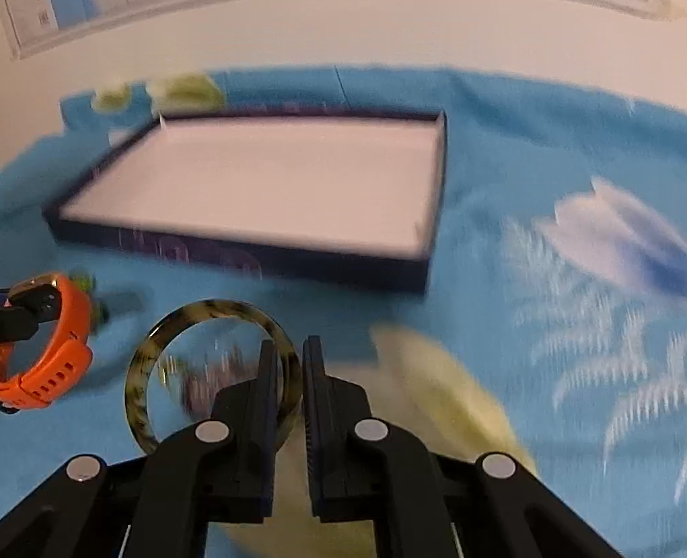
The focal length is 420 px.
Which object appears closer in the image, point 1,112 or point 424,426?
point 424,426

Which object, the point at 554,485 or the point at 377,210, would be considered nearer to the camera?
the point at 554,485

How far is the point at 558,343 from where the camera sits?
0.189 m

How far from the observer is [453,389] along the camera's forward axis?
0.179 meters

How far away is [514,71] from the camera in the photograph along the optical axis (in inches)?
13.97

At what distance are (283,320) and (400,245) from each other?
0.086m

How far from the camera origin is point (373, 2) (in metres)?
0.345

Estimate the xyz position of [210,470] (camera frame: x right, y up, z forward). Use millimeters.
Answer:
(-25, -38, 72)

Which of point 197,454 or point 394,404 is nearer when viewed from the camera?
point 197,454

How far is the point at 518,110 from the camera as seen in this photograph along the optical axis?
35.6 centimetres

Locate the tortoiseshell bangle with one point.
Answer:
[210, 371]

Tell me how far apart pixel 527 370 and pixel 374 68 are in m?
0.338

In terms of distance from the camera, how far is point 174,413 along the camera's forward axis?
0.177 m

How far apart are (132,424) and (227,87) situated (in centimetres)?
42.1

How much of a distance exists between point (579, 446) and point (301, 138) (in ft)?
1.060

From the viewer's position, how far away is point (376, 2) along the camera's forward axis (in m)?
0.345

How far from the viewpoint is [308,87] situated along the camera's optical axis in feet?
1.332

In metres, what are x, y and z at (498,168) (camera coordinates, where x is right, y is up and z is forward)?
(0.126, 0.085, 0.304)
